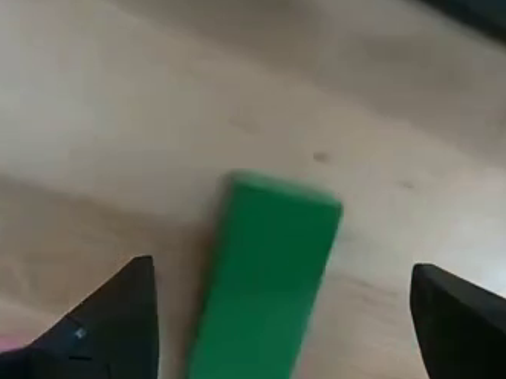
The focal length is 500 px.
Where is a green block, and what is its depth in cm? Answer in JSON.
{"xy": [275, 234], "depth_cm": 10.4}
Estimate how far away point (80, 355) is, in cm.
6.3
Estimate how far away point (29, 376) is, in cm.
4.2
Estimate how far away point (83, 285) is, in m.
0.115
